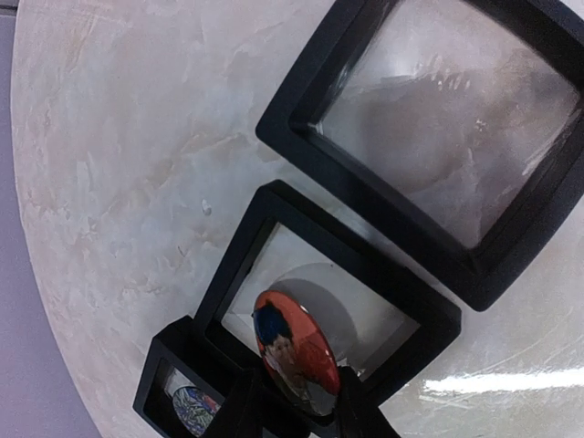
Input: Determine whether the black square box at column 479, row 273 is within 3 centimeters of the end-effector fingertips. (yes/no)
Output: no
